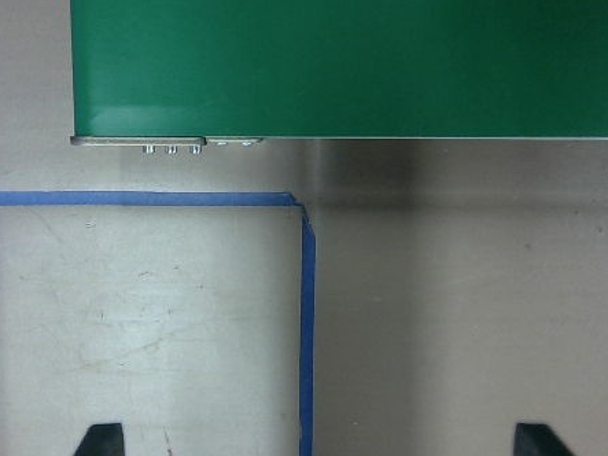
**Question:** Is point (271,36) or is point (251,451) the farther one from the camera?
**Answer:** I think point (251,451).

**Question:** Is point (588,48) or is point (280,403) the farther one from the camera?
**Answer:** I think point (280,403).

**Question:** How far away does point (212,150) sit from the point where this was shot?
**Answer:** The camera is 0.450m from point (212,150).

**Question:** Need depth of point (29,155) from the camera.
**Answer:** Roughly 0.442m.

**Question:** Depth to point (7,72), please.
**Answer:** I'd say 0.432m.

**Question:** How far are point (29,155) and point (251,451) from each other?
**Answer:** Estimated: 0.273m.

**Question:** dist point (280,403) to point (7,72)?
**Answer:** roughly 0.310m

